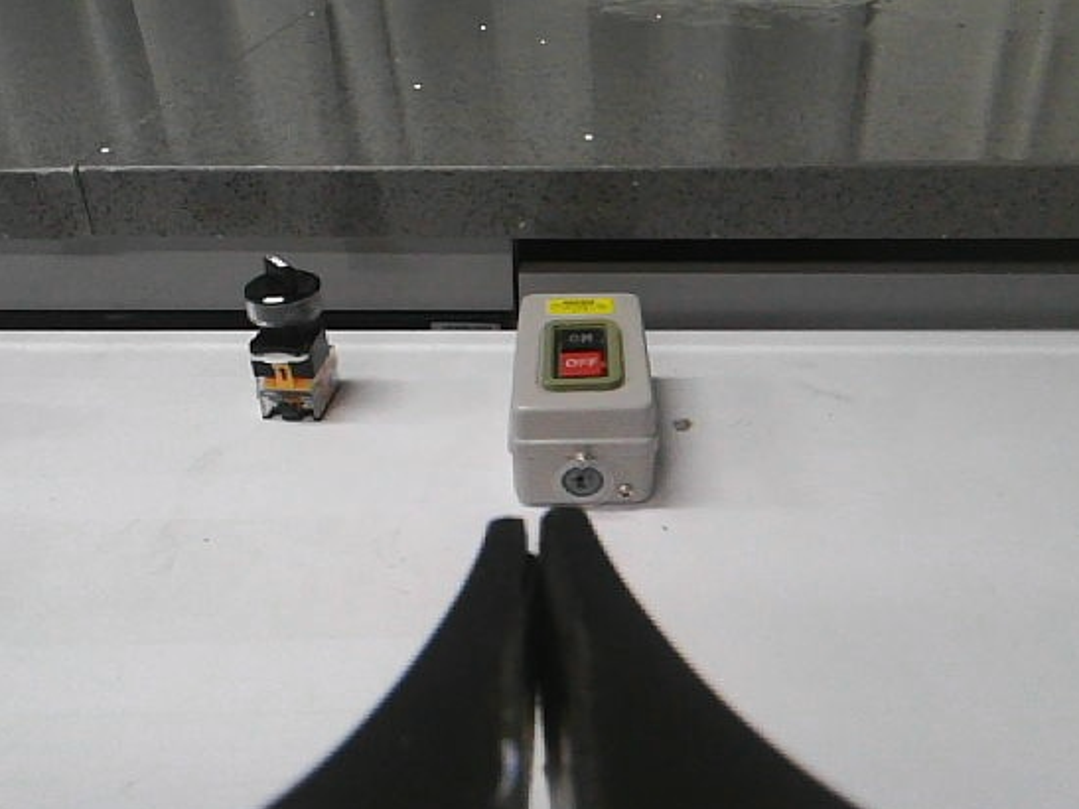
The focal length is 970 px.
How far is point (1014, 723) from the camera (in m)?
0.300
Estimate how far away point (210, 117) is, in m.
0.579
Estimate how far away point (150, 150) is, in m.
0.522
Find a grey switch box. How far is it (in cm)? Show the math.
Location: (582, 397)
Endpoints: (511, 399), (655, 399)
Size in the image = 655 - 511 = 144 px
Real size ≈ 5.6 cm
Distance = focal length * real size / size in the image = 970 * 5.6 / 144 = 37.7 cm
